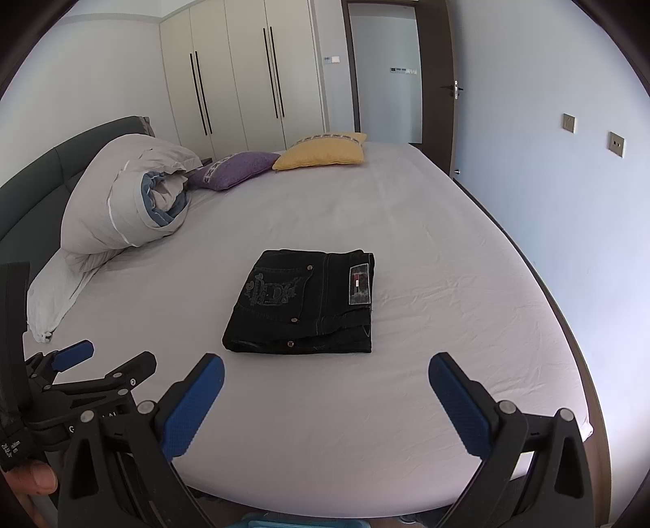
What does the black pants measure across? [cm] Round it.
25
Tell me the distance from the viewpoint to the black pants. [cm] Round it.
45
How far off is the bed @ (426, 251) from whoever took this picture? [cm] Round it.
54
